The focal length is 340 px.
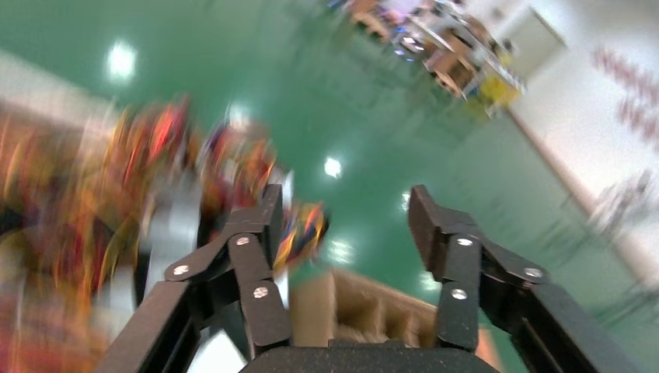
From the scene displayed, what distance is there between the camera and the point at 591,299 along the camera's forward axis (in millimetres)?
2571
